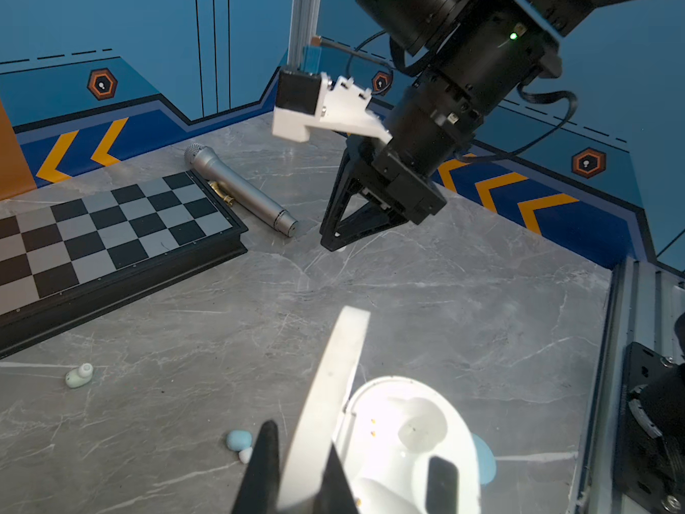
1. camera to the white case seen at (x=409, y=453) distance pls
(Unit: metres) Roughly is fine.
0.11 m
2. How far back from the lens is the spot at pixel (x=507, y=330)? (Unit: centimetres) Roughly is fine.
47 cm
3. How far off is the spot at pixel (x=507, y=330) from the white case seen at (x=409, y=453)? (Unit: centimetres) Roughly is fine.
40 cm
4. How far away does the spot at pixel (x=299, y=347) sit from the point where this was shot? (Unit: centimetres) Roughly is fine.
38 cm
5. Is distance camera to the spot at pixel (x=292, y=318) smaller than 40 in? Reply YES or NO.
YES
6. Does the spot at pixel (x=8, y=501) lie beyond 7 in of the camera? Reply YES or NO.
YES
